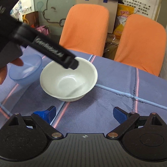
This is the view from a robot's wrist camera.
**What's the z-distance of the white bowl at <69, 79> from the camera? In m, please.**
The camera is 0.227 m from the white bowl at <69, 79>.

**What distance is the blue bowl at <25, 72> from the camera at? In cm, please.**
24.9 cm from the camera.

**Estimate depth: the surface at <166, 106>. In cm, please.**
18.2 cm or so.

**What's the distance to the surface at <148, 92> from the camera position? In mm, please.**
214 mm or so.

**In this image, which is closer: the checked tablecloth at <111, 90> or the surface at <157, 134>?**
The surface at <157, 134>.

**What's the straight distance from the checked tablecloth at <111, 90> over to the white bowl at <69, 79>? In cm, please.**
Roughly 10.4 cm.

